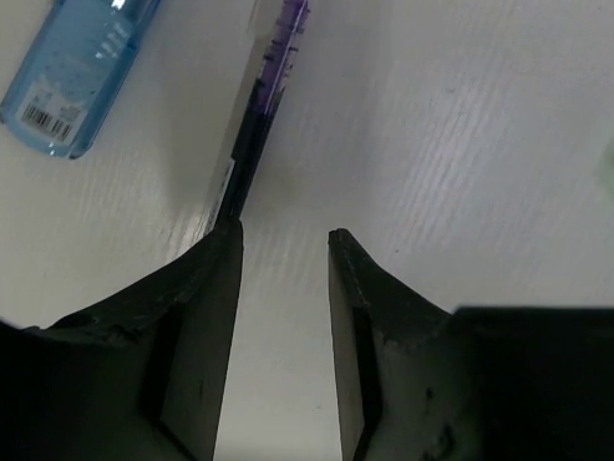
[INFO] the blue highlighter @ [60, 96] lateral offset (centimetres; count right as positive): -6.3
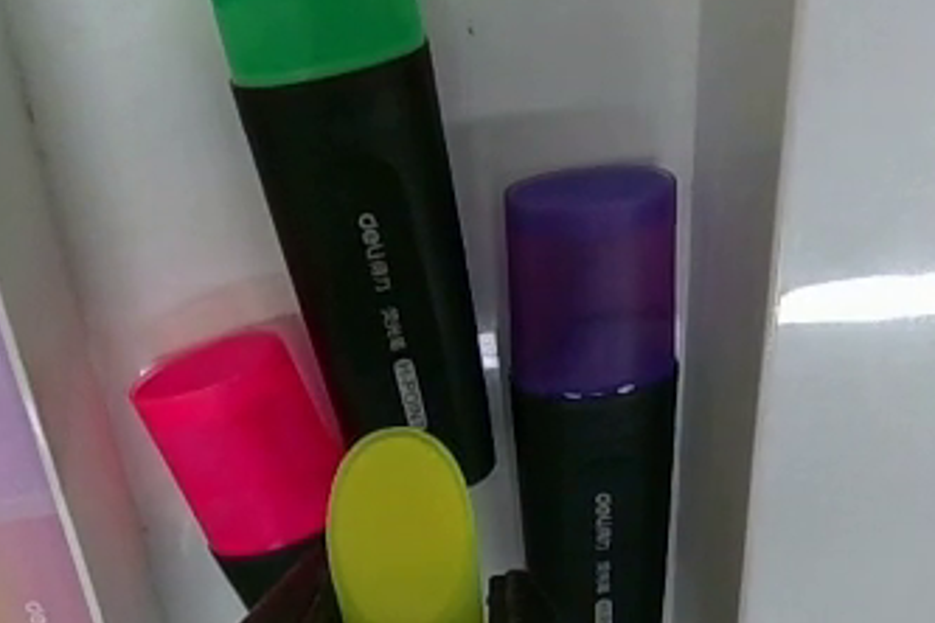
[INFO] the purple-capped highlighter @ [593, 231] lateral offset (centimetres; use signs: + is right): 2.4
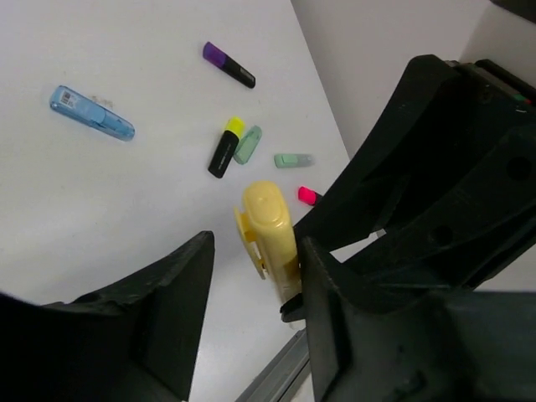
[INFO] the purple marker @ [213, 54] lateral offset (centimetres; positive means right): -8.1
